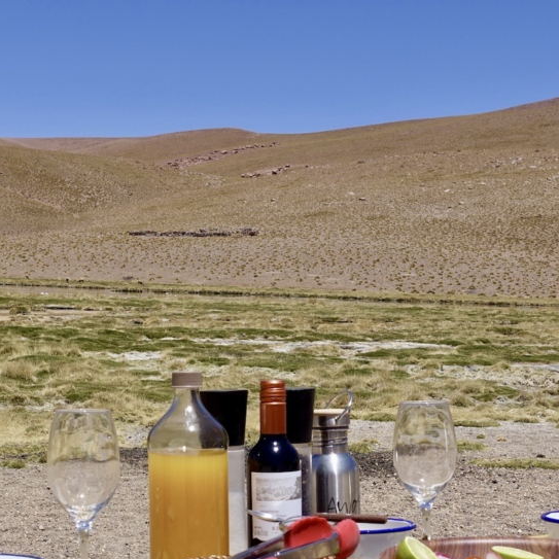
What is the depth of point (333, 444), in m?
1.50
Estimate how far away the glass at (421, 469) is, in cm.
155.5
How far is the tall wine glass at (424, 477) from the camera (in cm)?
155.5
